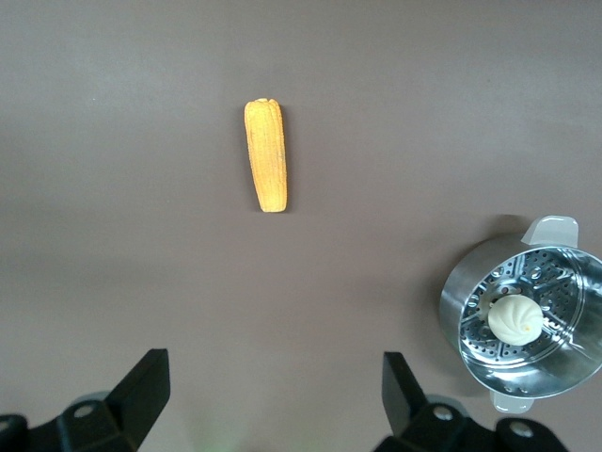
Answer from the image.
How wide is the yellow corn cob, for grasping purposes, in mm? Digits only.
47
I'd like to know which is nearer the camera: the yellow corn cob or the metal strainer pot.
yellow corn cob
